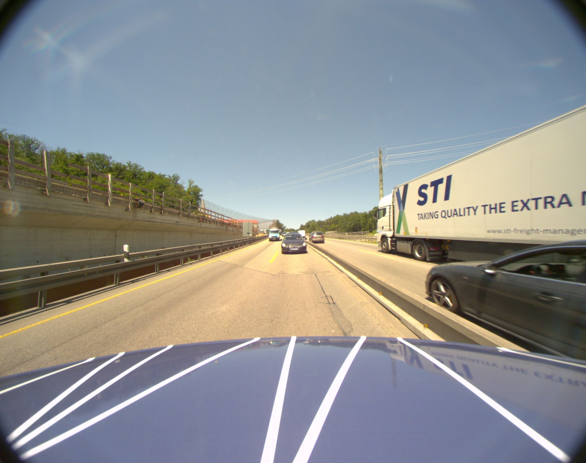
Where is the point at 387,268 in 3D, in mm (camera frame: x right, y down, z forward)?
(4074, 1530, 8956)

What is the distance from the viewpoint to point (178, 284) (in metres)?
7.05

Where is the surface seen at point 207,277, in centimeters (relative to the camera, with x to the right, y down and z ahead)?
(-334, 170, 793)

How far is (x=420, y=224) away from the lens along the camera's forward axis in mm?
9562

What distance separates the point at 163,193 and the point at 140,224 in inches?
125

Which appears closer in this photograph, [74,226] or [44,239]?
[44,239]

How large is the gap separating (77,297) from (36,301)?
98 centimetres

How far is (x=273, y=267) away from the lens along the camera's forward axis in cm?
984

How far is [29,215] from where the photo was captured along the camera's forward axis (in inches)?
299

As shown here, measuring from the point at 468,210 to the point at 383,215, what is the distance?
615 cm

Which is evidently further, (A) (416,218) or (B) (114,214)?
(B) (114,214)

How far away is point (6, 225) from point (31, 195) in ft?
4.43

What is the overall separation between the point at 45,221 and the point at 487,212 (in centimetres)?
1608

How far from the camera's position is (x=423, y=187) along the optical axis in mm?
9281

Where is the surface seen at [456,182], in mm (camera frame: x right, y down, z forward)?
(5811, -1842, 7368)

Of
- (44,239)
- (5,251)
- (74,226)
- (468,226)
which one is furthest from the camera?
(74,226)

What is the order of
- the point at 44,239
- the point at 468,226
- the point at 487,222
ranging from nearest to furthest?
the point at 487,222
the point at 468,226
the point at 44,239

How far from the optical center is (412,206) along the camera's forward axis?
10.1 m

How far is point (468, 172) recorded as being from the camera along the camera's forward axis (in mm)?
6877

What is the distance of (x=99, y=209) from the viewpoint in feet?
34.0

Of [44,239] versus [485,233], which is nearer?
[485,233]

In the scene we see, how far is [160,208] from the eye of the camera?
15195 mm

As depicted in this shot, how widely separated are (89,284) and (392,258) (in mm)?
13032
